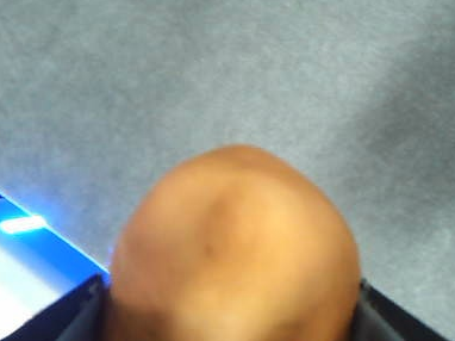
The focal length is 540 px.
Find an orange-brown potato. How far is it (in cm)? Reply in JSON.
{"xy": [231, 302], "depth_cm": 9.6}
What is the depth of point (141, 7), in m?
0.28
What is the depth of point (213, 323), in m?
0.10
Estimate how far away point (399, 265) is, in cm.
28.2
